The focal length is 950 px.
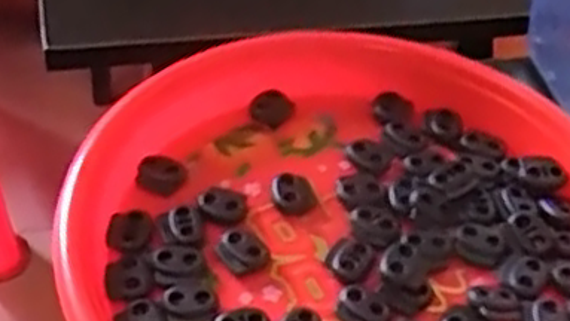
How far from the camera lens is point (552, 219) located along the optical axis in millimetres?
429

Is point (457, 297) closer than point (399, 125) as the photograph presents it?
Yes

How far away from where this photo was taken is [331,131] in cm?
46.1

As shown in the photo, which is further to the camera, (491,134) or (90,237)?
(491,134)

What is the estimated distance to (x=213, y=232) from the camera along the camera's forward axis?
0.403 meters

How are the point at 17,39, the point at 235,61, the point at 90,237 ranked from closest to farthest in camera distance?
the point at 90,237, the point at 235,61, the point at 17,39

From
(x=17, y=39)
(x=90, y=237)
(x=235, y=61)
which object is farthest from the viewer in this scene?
(x=17, y=39)

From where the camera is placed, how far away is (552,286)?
1.322ft

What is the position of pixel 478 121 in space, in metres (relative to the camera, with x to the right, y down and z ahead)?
(0.095, -0.019, 0.473)

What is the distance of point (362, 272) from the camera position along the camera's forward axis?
1.298 feet

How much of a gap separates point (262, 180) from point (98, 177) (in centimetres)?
7.6

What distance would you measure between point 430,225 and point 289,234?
61 mm

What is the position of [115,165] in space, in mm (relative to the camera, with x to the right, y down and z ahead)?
(-73, 2, 410)

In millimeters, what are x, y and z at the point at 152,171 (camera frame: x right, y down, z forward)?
(-60, 5, 427)

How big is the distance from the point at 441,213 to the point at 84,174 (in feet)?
0.510

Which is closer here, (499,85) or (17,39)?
(499,85)

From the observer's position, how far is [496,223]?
0.423m

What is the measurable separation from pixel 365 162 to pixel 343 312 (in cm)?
8.7

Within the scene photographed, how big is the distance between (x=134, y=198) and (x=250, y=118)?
0.074 meters

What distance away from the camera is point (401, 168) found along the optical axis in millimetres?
440

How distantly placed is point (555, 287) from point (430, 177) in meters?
0.072

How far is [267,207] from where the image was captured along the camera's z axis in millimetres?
422

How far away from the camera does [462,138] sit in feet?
1.510
